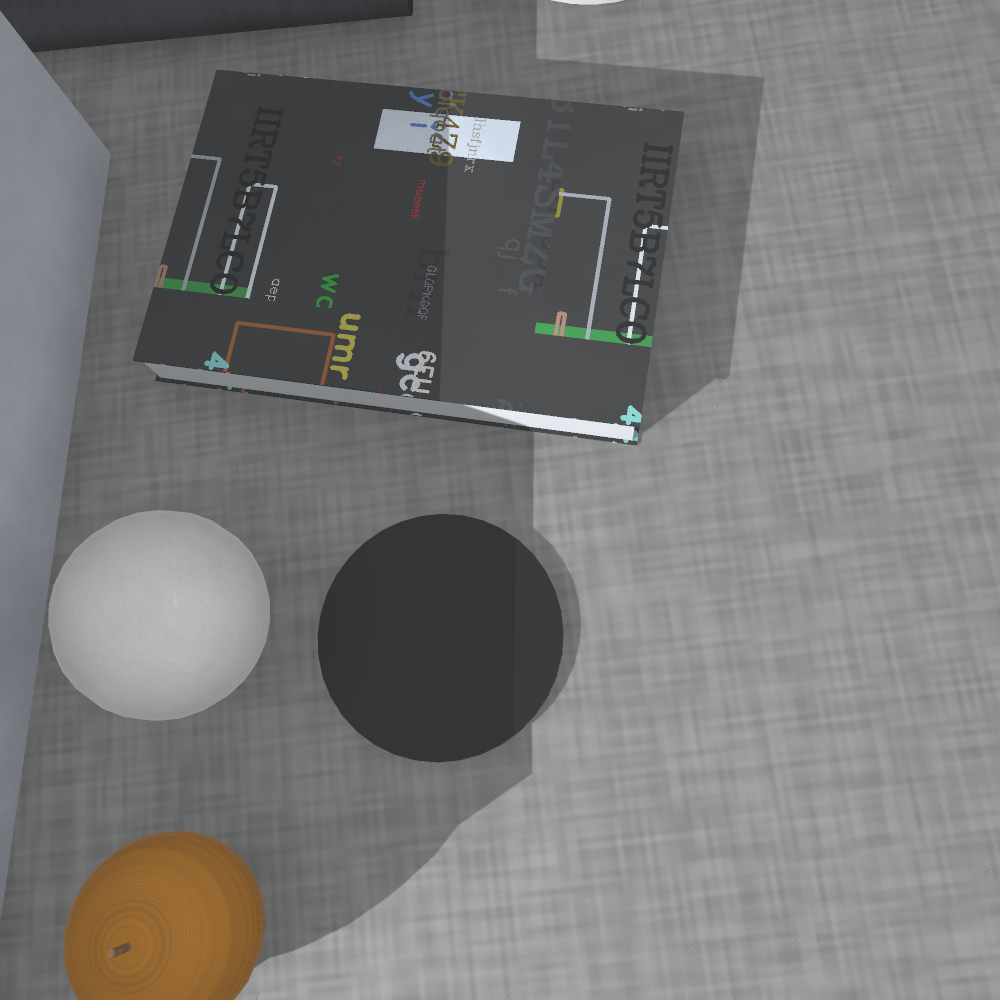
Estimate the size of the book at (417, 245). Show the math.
Physical size ≈ 20.1 cm
Endpoints: (175, 213), (660, 278)
Apparent size = √((660 - 175)² + (278 - 213)²) = 489 px
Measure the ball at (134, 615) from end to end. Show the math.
Physical size ≈ 6.9 cm
Endpoints: (49, 615), (269, 615)
Apparent size = 269 - 49 = 220 px
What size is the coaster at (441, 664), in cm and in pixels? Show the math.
Physical size ≈ 9.2 cm
Endpoints: (441, 514), (441, 761)
Apparent size = 761 - 514 = 247 px
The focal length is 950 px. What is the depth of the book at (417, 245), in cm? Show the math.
Depth = focal length × physical size / apparent size = 950 × 20.1 / 489 = 39.0 cm
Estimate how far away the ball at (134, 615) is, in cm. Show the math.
Depth = focal length × physical size / apparent size = 950 × 6.9 / 220 = 29.8 cm
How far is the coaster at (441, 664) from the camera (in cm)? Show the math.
Depth = focal length × physical size / apparent size = 950 × 9.2 / 247 = 35.4 cm
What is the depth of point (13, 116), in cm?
35.6
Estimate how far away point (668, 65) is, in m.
0.419
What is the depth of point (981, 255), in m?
0.383
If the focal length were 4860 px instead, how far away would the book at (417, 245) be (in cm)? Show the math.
Depth = focal length × physical size / apparent size = 4860 × 20.1 / 489 = 199.8 cm
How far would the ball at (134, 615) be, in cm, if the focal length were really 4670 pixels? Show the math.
Depth = focal length × physical size / apparent size = 4670 × 6.9 / 220 = 146.5 cm
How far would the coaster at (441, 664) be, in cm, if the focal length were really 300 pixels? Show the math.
Depth = focal length × physical size / apparent size = 300 × 9.2 / 247 = 11.2 cm
